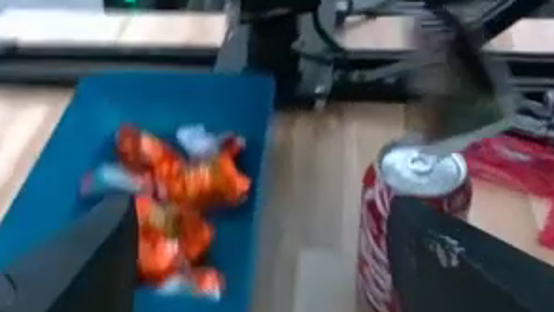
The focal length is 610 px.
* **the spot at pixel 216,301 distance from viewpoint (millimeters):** 382
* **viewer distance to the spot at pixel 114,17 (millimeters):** 795
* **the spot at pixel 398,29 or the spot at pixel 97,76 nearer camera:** spot at pixel 97,76
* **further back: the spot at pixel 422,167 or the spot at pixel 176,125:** spot at pixel 176,125
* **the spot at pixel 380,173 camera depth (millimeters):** 381
